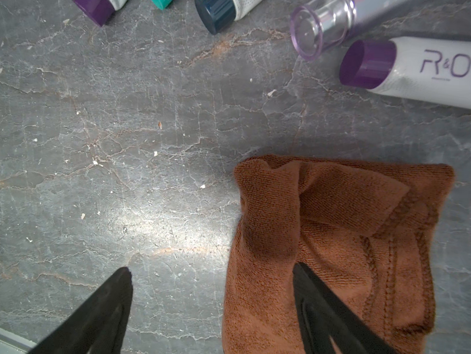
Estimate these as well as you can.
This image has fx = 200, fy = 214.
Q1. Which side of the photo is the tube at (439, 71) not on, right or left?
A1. Left.

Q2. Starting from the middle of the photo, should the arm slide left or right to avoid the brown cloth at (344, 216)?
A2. Left.

